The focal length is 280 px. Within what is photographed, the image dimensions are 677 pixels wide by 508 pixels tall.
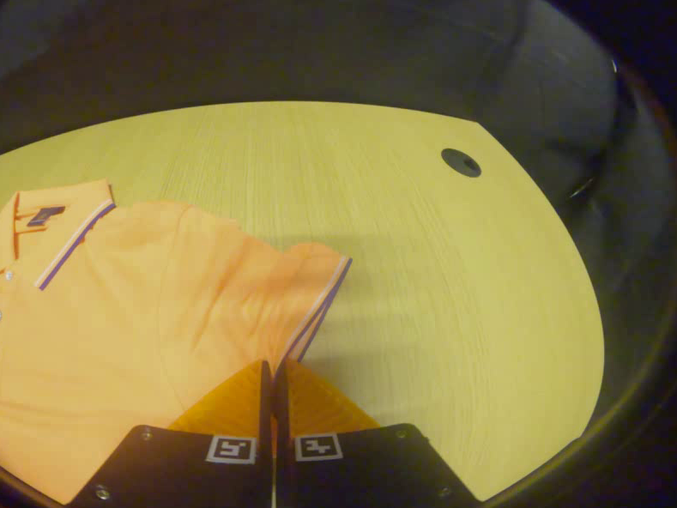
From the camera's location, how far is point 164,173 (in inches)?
7.76

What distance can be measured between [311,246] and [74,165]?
0.301 metres

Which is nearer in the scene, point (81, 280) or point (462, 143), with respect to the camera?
point (81, 280)

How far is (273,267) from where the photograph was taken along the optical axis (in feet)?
0.528

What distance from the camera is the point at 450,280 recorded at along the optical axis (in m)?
0.177

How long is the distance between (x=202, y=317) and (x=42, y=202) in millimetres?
223

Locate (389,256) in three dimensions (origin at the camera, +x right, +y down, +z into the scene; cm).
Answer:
(3.4, 0.2, 18.0)

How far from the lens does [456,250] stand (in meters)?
0.193

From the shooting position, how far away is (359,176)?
0.226 metres

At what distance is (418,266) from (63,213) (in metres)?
0.291

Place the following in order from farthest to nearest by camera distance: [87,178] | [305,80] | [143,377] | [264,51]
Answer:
[305,80] > [264,51] > [87,178] > [143,377]

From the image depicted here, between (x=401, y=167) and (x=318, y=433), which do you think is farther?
(x=401, y=167)

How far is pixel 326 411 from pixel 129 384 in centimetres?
11.0

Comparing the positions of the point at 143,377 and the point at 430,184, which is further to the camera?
the point at 430,184

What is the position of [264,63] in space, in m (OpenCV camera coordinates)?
(-0.073, -0.268, 0.257)

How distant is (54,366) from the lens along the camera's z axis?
0.088 meters

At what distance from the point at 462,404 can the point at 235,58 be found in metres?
0.428

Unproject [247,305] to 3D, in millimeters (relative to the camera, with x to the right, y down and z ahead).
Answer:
(-50, 33, 147)

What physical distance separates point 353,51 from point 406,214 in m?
0.254

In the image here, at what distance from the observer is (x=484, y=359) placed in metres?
0.147

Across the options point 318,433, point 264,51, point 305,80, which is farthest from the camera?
point 305,80

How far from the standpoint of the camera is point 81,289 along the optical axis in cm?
12.3

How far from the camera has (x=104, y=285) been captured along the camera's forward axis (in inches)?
5.15
